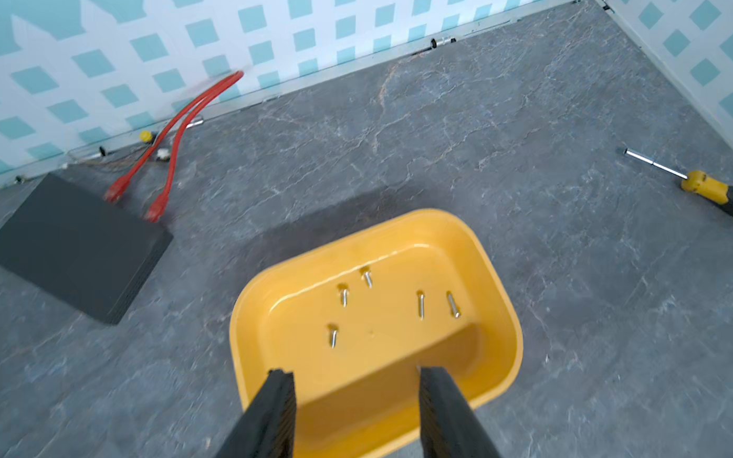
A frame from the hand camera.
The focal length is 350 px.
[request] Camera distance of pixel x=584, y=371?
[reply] About 38.5cm.
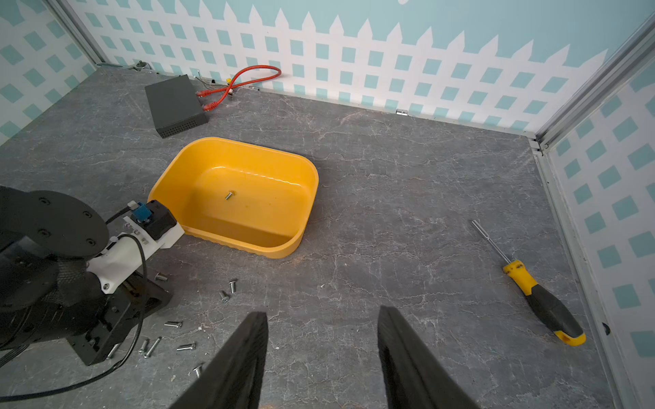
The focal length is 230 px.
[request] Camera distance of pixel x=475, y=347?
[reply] About 30.9cm.
